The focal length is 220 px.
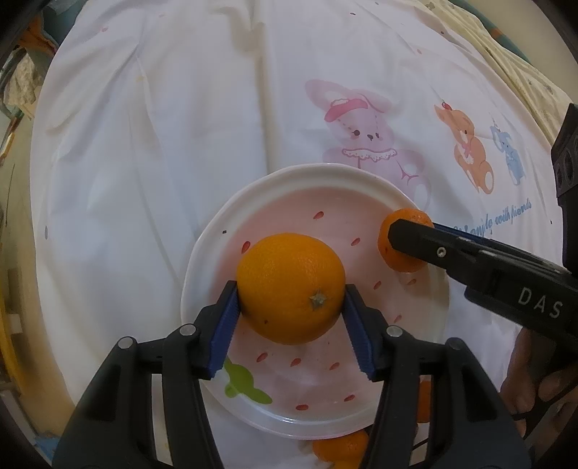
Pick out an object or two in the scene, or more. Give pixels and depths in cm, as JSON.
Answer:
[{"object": "white cloth", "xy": [162, 144], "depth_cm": 14.0}, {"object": "pink strawberry-pattern plate", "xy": [278, 180], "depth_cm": 14.2}]

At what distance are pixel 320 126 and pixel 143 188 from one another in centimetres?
15.1

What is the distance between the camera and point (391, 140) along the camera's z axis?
0.616 feet

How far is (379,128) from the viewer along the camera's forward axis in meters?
0.19

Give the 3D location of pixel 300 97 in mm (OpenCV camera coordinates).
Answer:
(9, -126, 181)

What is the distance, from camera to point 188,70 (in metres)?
0.16

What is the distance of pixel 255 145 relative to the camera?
0.16 m

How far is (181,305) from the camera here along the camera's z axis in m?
0.11

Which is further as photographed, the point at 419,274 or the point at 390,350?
the point at 419,274

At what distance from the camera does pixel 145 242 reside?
124 millimetres

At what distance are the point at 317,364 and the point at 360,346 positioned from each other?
0.275 feet

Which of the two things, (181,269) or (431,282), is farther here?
(431,282)

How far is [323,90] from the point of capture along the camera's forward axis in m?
0.19

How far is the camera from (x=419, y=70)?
0.22 m

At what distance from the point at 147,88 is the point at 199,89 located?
5.5 cm

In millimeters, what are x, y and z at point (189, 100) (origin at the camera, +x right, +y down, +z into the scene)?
(-86, -112, 152)

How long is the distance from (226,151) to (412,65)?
11.88 inches

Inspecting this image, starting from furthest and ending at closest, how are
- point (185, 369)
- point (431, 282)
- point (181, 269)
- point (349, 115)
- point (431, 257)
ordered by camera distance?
point (349, 115) > point (431, 282) > point (181, 269) > point (431, 257) > point (185, 369)
